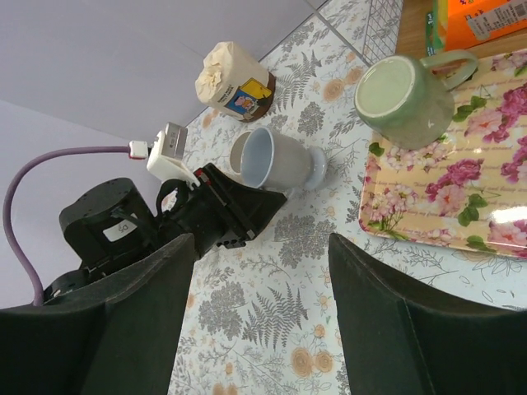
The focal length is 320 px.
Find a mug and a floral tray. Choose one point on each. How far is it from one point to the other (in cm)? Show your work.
Mug: pixel (403, 102), depth ≈ 33.1 cm
Floral tray: pixel (454, 192), depth ≈ 36.1 cm
Difference across the image ≈ 11.6 cm
Depth difference = 36.1 − 33.1 = 3.0 cm
Distance = √(difference across the image² + depth difference²) = √(11.6² + 3.0²) = 12.0 cm
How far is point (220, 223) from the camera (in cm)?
35.6
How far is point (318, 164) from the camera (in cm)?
45.3
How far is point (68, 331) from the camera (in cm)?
5.5
